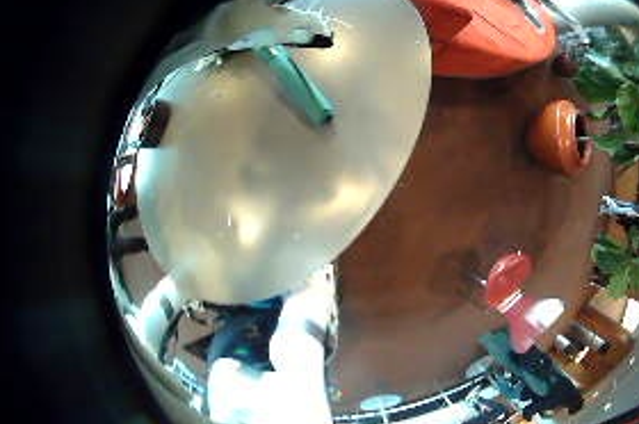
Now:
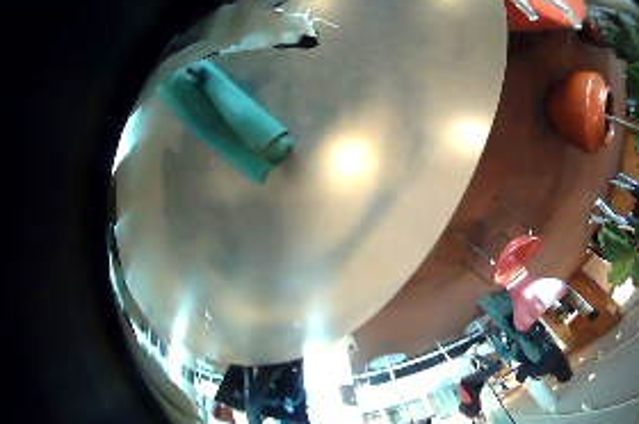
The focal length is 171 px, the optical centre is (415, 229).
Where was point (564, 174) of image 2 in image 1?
[552, 204]
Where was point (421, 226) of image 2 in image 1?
[385, 169]
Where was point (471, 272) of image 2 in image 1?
[469, 303]
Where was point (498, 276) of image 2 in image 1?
[491, 299]
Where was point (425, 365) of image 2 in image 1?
[422, 410]
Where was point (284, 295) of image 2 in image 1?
[302, 200]
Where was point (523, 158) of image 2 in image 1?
[507, 190]
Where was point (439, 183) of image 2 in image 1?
[394, 146]
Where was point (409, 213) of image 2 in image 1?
[379, 159]
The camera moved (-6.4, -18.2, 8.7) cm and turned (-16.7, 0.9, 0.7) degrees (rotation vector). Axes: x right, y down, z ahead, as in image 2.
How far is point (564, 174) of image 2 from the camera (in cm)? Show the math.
In image 1: (552, 204)
Lens distortion: too large to triangulate
Estimated depth ≈ 149.2 cm
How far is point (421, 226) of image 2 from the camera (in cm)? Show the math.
In image 1: (385, 169)
Lens distortion: small
Corrected for the turn = (385, 169) rotated by (16.7, -0.9, -0.7) degrees = (376, 105)
Disparity in y = 105 − 226 = -121 px
Pixels from centre = 105 − 229 = -124 px
Depth = (focal length × move down − pixels from centre × move ahead) / disparity = (171 × (-18.2) − (-124) × 8.7) / (-121) = (-3112.2 − (-1078.8)) / (-121) = -2033.4 / (-121) = 16.8 cm
